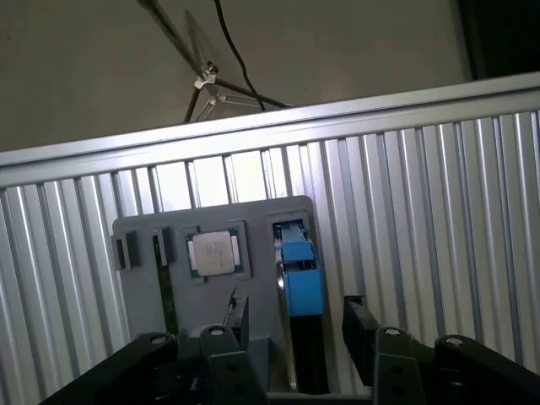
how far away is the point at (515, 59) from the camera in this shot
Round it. 0.97m
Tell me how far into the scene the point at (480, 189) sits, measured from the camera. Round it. 0.35m
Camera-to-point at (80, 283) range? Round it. 0.35m
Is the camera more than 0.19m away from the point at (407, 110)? Yes
